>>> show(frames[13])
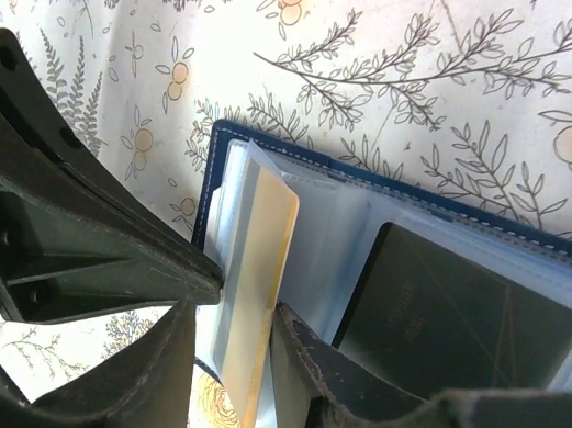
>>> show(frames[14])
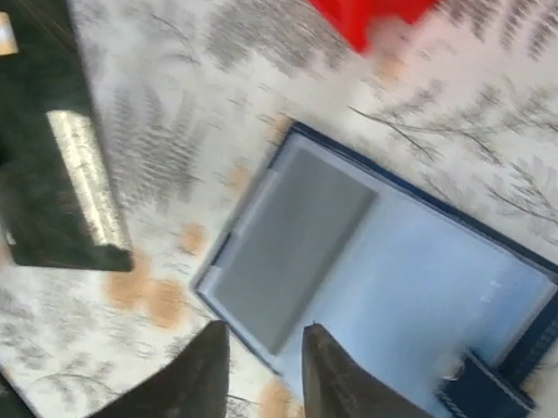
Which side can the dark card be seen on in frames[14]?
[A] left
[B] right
A
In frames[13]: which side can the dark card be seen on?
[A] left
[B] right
B
